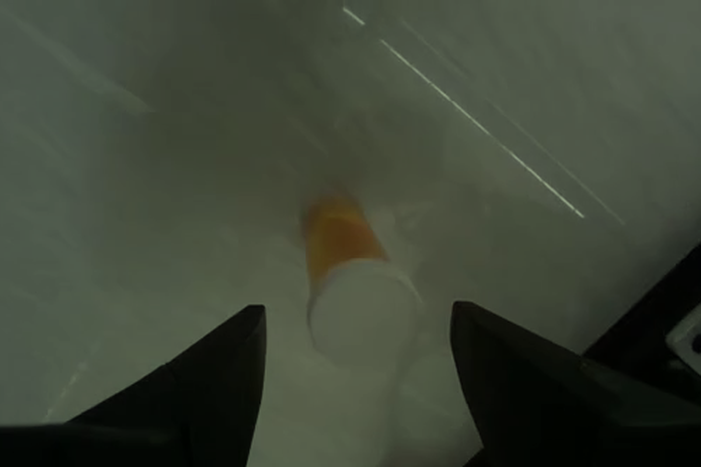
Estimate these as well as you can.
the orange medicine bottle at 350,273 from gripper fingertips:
1 in
